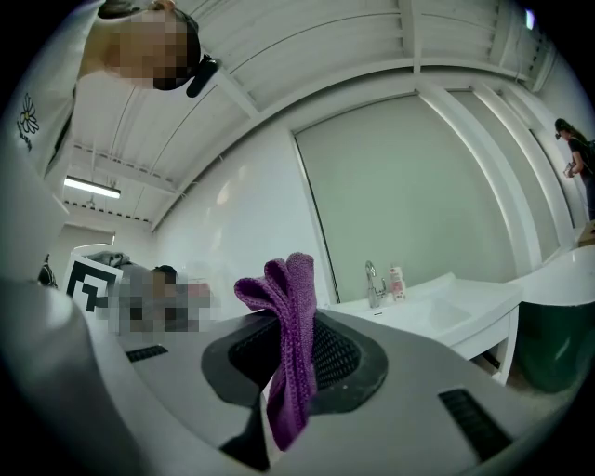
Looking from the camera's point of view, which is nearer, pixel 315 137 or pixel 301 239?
pixel 301 239

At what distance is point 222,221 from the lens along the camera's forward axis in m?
1.452

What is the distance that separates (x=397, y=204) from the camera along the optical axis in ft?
3.015

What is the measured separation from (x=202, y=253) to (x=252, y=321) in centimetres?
188.8

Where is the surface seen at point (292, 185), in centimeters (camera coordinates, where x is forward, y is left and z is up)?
(114.5, 5.2, 44.8)

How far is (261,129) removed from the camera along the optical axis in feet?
4.785

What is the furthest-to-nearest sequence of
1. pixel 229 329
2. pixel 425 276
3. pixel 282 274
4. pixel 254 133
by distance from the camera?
pixel 254 133 → pixel 425 276 → pixel 282 274 → pixel 229 329

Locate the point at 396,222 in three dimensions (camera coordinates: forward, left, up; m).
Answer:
(0.906, -0.716, 0.115)

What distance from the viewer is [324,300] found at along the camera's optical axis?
34.99 inches

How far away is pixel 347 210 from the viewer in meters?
1.071

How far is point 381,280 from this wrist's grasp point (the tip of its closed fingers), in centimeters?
80.7

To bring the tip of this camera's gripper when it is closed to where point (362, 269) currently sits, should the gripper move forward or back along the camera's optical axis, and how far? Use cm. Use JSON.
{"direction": "forward", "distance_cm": 85.3}

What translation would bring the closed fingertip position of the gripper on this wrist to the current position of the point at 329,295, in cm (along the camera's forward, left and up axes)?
(79.3, -21.6, -33.0)

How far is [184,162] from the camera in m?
1.644

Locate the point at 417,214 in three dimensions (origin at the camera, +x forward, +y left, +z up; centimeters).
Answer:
(84.6, -87.7, 17.7)

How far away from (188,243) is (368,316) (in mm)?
2315

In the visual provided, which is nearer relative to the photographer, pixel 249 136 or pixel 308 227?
pixel 308 227

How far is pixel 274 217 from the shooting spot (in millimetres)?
1164

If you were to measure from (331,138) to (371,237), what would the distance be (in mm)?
1058

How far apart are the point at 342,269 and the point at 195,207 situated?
7.043ft

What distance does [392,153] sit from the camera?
0.974m

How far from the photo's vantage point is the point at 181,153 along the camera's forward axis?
1.499 metres

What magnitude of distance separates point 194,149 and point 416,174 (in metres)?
2.609

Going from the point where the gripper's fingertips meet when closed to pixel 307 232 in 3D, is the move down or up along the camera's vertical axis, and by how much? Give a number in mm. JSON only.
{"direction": "up", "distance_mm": 93}

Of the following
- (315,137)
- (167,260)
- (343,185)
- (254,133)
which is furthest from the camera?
(167,260)

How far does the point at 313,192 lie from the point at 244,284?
1215 mm

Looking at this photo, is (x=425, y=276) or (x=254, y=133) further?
(x=254, y=133)
